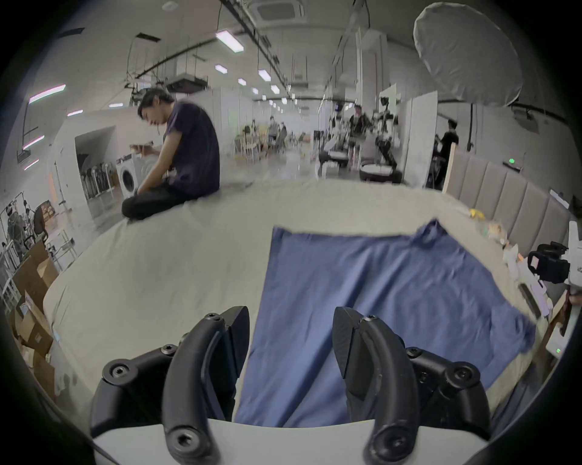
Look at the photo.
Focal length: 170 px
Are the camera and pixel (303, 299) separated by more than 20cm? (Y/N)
Y
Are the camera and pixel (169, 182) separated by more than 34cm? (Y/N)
Y
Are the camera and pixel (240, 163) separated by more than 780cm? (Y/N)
N
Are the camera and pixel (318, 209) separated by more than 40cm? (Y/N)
Y
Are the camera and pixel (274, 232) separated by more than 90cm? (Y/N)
N
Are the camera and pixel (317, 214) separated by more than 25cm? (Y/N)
Y
